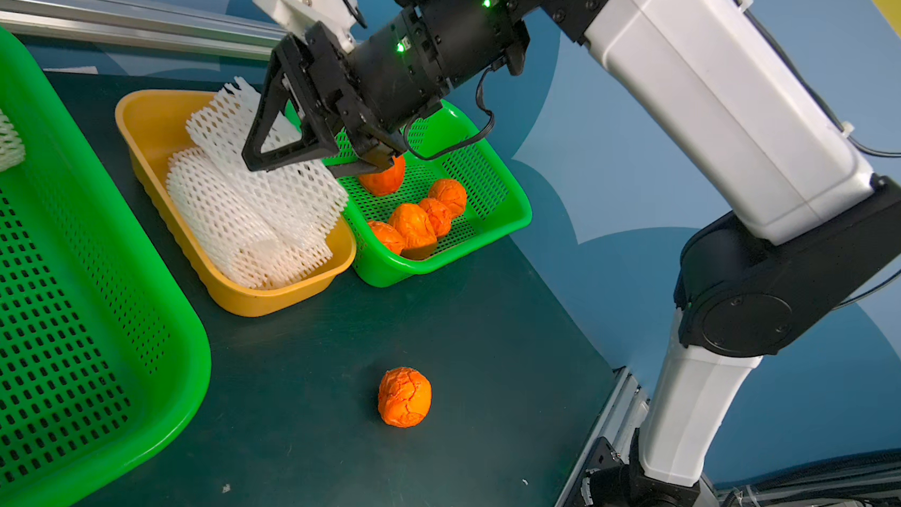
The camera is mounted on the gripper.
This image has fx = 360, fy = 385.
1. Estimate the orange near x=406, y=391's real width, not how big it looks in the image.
0.057 meters
